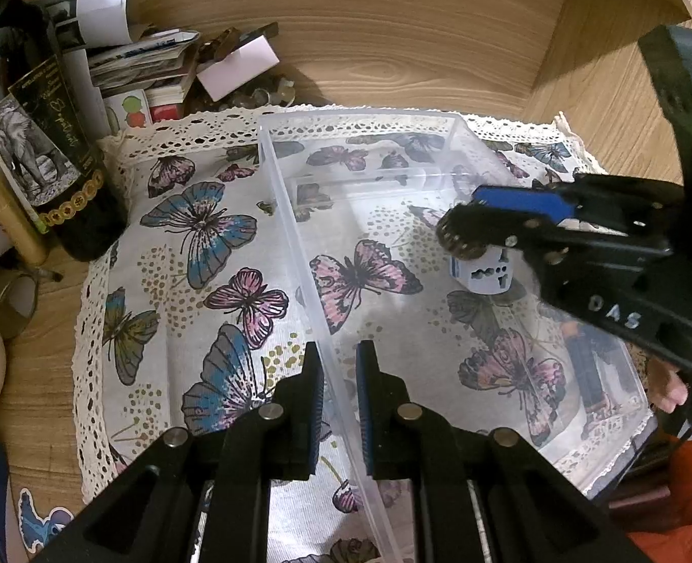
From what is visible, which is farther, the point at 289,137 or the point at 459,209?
the point at 289,137

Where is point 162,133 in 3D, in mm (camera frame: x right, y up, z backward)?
(-154, 124, -208)

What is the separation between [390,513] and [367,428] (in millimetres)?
100

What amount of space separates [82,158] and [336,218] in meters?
0.20

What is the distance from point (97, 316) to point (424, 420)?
0.705ft

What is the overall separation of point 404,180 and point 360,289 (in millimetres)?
121

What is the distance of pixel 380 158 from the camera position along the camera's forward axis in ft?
0.80

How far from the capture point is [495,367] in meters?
0.18

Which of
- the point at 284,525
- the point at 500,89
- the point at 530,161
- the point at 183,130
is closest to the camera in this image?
the point at 284,525

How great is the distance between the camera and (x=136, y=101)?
6.88 inches

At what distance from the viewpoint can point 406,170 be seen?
0.26 meters

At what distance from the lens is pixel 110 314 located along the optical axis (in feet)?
0.55

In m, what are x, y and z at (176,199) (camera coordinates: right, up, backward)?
(-0.138, 0.066, -0.222)

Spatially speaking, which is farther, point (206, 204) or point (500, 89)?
point (500, 89)

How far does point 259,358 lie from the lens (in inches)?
6.60

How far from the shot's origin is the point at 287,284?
0.647 feet

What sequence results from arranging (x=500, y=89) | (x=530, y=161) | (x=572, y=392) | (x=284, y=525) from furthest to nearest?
(x=500, y=89), (x=530, y=161), (x=572, y=392), (x=284, y=525)

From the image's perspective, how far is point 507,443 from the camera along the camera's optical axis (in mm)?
63

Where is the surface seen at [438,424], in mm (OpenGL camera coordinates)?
(24, -37, -72)

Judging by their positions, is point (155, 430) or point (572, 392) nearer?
point (155, 430)

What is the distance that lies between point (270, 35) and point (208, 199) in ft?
0.64

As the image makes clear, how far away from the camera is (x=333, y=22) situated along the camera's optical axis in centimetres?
26.0

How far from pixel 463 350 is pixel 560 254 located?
0.11 m
